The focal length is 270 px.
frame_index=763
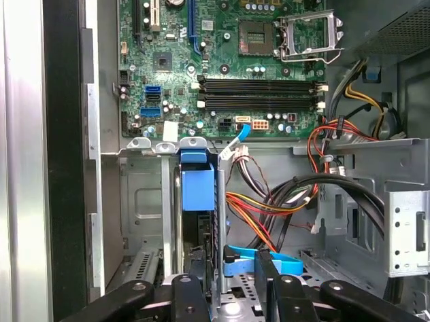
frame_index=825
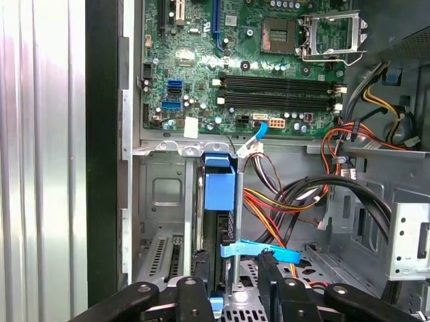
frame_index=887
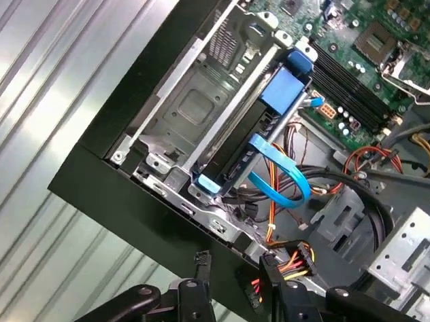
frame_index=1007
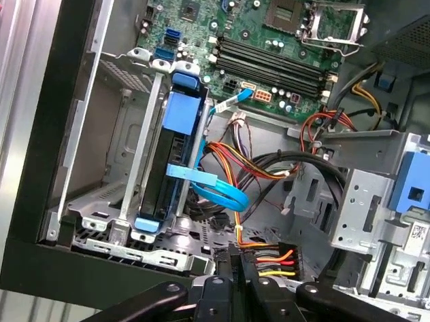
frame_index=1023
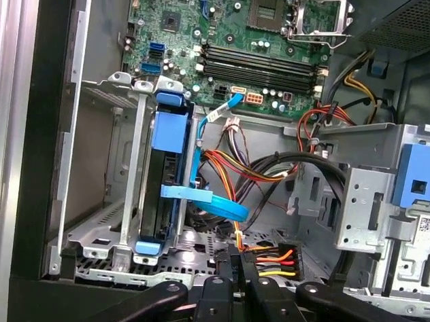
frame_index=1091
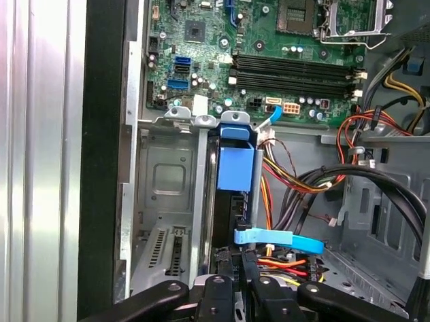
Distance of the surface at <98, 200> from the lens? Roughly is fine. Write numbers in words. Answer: One hundred forty-five millimetres
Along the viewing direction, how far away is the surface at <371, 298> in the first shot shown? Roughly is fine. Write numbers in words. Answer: Ninety-eight millimetres
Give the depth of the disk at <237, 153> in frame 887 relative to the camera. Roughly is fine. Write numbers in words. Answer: One hundred ninety-six millimetres
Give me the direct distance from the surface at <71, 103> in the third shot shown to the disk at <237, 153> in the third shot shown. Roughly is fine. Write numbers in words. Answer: Two hundred fifty-three millimetres
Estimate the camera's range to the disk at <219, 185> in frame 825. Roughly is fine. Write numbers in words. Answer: One hundred ninety-four millimetres
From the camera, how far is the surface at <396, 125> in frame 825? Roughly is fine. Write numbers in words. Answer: Three hundred seven millimetres
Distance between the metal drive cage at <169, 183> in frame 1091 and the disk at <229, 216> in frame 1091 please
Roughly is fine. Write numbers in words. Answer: One hundred sixty-two millimetres
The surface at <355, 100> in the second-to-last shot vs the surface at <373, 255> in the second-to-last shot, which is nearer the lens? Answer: The surface at <373, 255> in the second-to-last shot
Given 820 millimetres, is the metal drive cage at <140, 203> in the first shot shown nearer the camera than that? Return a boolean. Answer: True
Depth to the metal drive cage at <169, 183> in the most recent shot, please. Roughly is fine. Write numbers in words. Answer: Three hundred twenty-three millimetres
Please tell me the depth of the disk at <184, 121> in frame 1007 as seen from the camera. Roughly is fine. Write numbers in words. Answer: One hundred ninety-four millimetres
